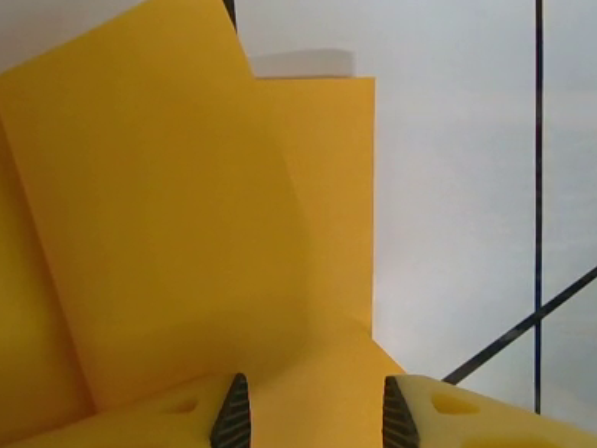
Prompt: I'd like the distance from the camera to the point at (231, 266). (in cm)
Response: 9.5 cm

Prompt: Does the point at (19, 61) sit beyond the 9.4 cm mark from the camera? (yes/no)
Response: No

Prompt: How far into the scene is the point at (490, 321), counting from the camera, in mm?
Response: 156 mm

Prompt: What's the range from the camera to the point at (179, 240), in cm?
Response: 8.8 cm

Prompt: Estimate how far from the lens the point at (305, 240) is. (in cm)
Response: 10.4 cm

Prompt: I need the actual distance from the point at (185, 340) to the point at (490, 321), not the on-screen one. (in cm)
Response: 9.2 cm

